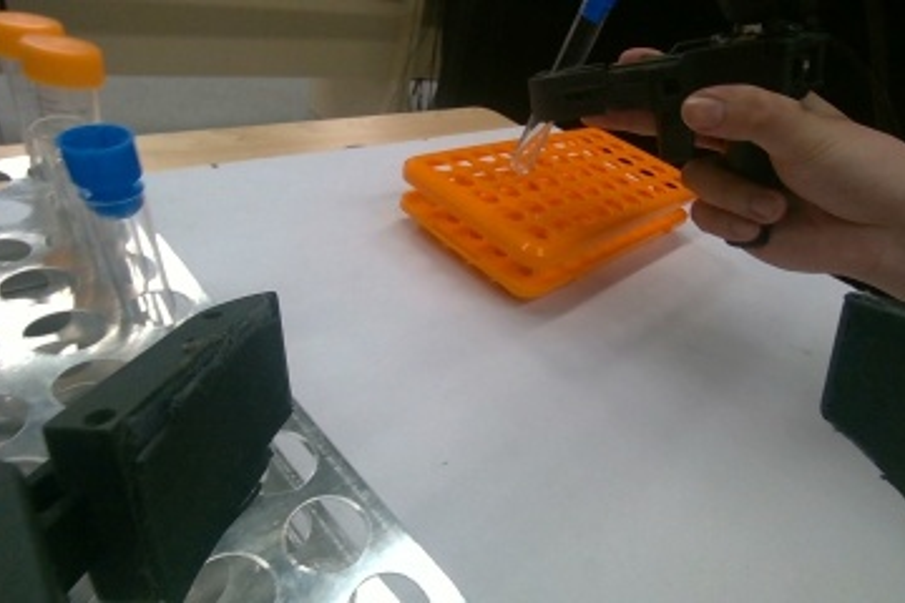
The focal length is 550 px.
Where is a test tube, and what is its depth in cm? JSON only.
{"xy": [96, 144], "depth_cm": 13.6}
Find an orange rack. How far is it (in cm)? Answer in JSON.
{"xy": [536, 224], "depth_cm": 33.3}
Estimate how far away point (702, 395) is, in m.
0.318
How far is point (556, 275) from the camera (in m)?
0.342
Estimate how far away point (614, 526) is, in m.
0.232
